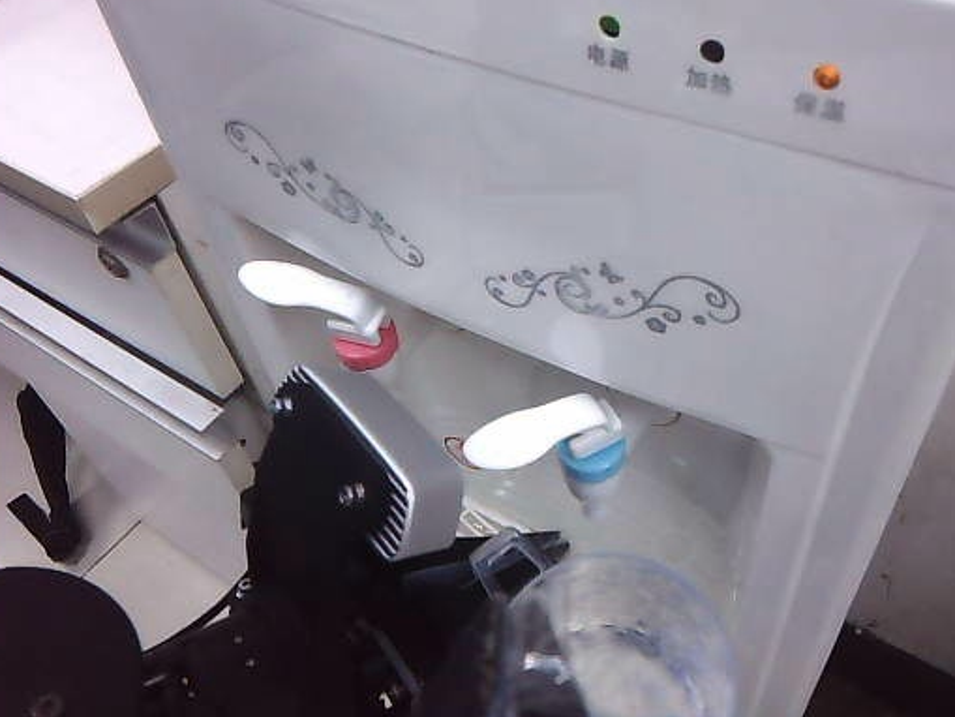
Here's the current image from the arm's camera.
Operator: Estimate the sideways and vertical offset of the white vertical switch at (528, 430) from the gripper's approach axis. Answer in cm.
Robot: Move the gripper 1.3 cm left and 10.8 cm down.
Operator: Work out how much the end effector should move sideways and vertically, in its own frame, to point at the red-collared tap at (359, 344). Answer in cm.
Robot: The in-plane displacement from the gripper axis to the red-collared tap at (359, 344) amounts to 8.5 cm left and 11.9 cm down.
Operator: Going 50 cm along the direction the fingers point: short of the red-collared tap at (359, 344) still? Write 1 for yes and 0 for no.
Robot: 0
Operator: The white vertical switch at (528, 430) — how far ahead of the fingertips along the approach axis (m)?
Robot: About 0.146 m, forward only.
